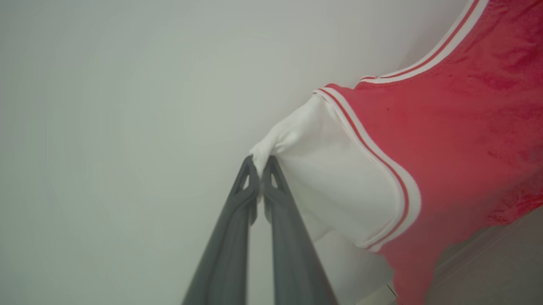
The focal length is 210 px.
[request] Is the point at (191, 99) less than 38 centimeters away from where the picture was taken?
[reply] Yes
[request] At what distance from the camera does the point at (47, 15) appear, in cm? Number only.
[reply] 16.2
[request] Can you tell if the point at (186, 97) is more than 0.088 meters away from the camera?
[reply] Yes
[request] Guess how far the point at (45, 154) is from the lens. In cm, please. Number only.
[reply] 19.1
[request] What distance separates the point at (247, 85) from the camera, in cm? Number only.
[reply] 22.2
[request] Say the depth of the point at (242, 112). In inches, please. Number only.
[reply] 9.0
